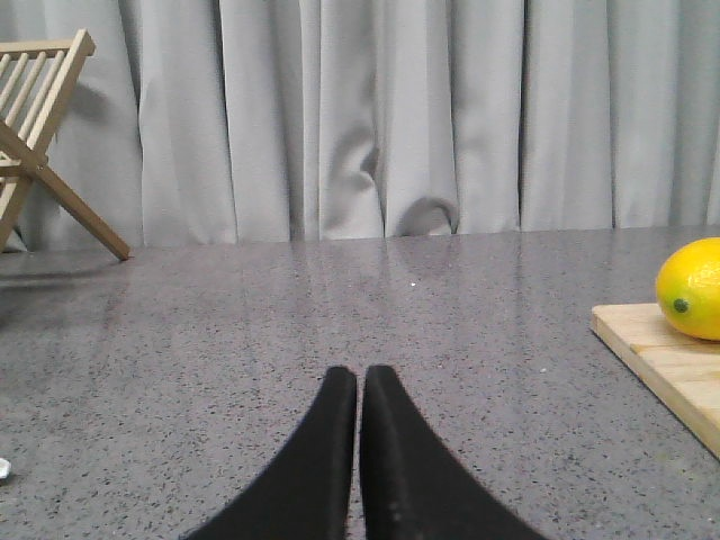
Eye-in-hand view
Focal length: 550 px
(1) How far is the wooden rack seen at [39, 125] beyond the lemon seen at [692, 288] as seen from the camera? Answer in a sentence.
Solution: Along the optical axis, the wooden rack seen at [39, 125] is offset behind the lemon seen at [692, 288] by 22.4 cm.
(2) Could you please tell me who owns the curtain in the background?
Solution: I'm sorry, but I can't tell who owns the curtain from this photo.
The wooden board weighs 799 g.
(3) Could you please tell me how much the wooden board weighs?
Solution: The wooden board weighs 799 g.
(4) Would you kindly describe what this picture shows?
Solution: The picture shows a speckled grey surface with a yellow lemon-like fruit on a wooden board at the right, a slatted wooden rack at the left, a grey curtain behind, and two dark gripper fingers in front.
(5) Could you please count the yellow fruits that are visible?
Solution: One yellow fruit.
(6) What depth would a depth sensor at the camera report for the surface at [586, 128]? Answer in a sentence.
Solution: The surface at [586, 128] lies at roughly 69.6 cm from the camera.
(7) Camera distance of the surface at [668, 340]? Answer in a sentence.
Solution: The surface at [668, 340] lies at roughly 34.9 cm from the camera.
